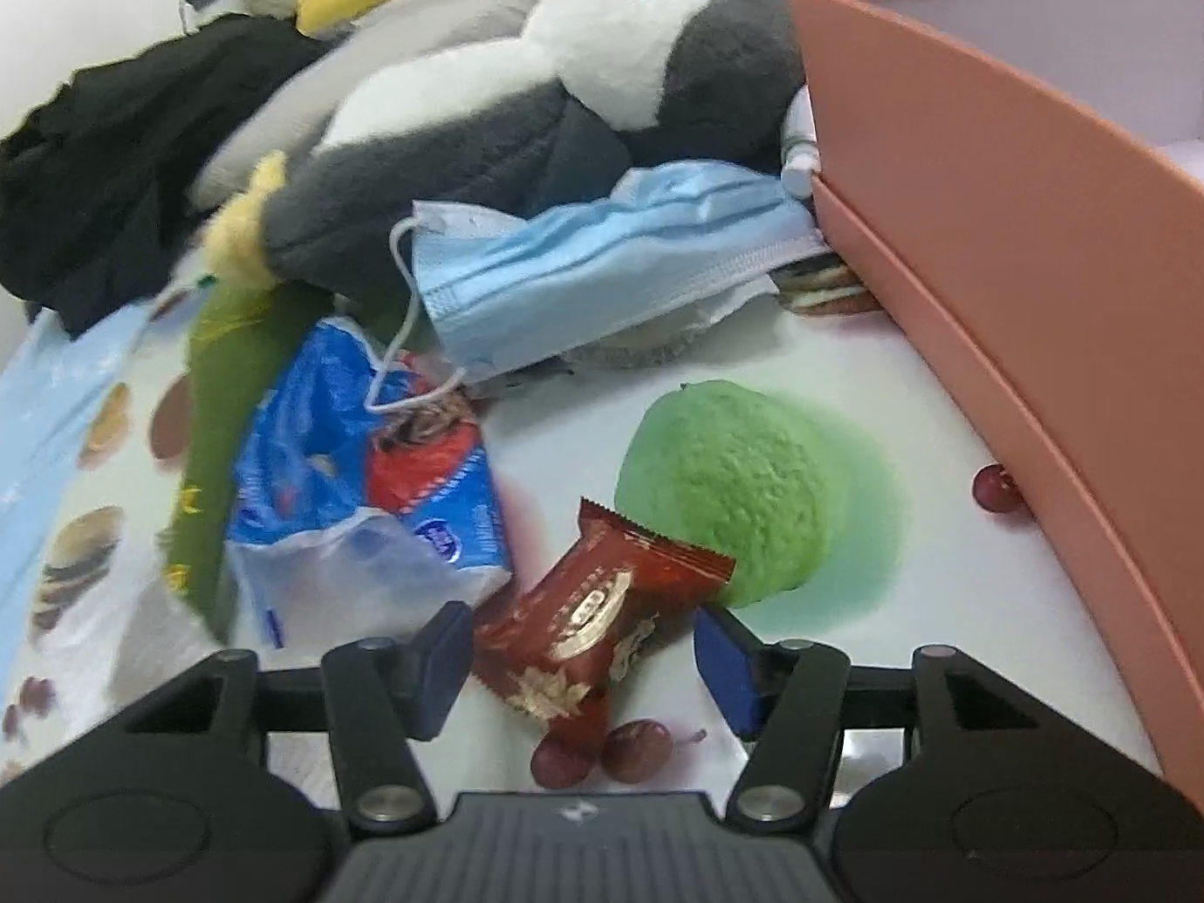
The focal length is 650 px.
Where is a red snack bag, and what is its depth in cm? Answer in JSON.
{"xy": [555, 653], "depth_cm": 14.7}
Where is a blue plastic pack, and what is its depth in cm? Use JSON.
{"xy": [365, 518], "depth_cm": 19.0}
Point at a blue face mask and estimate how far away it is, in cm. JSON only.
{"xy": [511, 294], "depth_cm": 22.0}
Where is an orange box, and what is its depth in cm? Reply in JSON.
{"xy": [1044, 145], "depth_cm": 10.4}
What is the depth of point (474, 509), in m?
0.219
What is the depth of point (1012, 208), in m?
0.128
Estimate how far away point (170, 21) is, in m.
1.365
